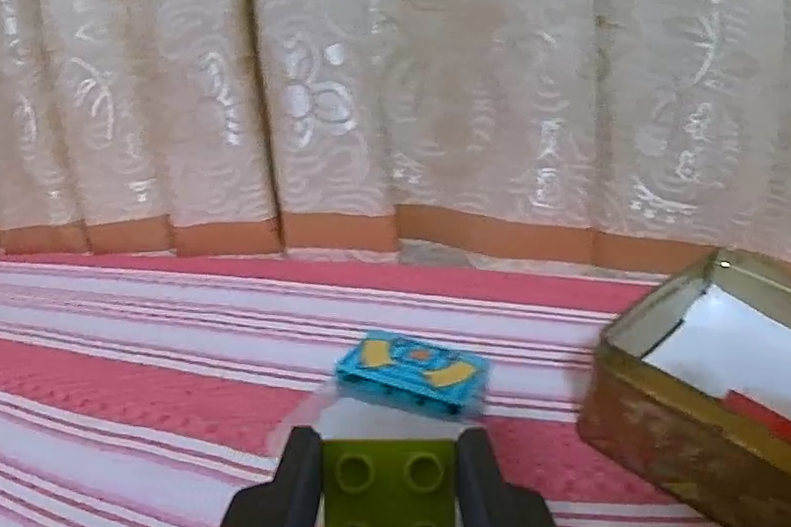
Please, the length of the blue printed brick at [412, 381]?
approx. 67 mm
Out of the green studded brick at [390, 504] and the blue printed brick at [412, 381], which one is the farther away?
the blue printed brick
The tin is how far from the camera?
approx. 186 mm
